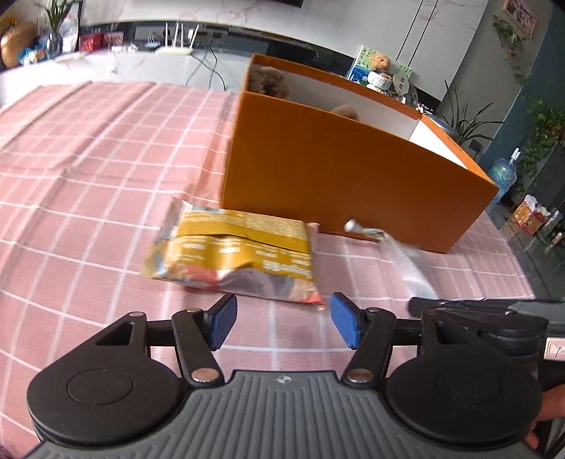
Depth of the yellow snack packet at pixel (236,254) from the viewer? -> 7.1 inches
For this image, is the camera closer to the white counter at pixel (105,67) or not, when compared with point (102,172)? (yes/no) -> no
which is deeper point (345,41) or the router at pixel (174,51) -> point (345,41)
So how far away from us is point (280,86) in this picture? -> 10.9 inches
